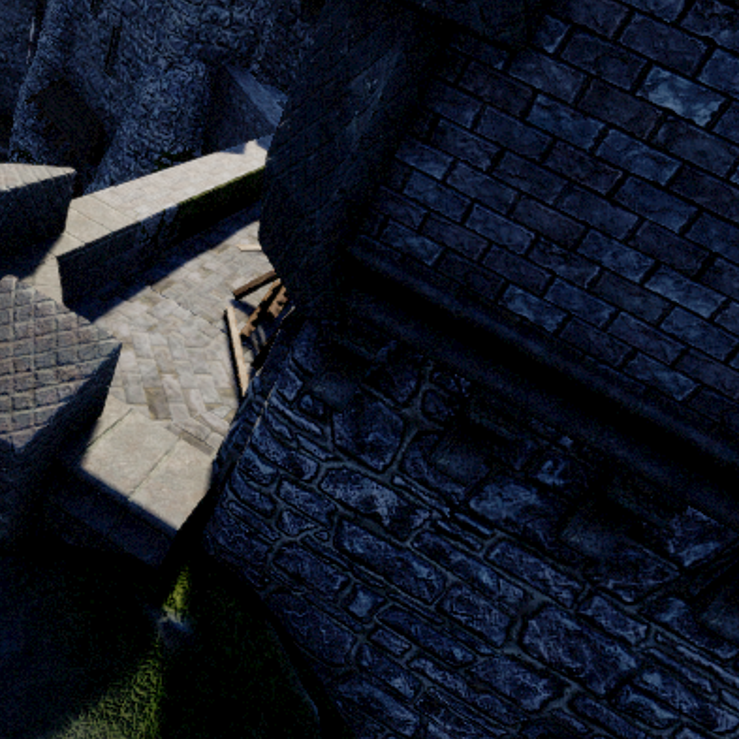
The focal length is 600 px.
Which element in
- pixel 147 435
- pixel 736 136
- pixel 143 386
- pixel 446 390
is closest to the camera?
pixel 736 136

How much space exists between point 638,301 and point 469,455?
1.61 meters

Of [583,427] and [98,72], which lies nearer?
[583,427]

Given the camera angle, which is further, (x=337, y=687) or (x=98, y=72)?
(x=98, y=72)

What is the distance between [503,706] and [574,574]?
5.44ft

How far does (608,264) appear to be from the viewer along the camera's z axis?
3.17 m

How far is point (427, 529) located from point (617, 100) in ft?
11.0

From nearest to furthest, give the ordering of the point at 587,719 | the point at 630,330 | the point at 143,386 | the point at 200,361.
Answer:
the point at 630,330
the point at 587,719
the point at 143,386
the point at 200,361

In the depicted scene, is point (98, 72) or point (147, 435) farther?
point (98, 72)

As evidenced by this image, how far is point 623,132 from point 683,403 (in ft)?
4.83

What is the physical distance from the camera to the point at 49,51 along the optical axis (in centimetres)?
2274

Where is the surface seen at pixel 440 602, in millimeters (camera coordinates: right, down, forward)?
(546, 1882, 5271)

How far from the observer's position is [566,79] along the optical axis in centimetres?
281

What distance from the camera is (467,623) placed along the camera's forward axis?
5301mm

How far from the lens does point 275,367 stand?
5.52m

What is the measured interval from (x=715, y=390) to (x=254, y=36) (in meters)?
20.9

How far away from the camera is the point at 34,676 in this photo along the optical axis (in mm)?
5203

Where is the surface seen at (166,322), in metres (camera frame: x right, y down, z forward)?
(-3.26, -0.76, 9.26)

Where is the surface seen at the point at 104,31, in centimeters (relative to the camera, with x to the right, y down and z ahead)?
(-999, -1274, 2048)

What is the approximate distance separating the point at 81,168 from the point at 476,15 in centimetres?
2218

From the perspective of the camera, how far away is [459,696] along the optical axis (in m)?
5.74

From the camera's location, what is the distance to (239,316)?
10271mm

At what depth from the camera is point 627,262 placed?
124 inches
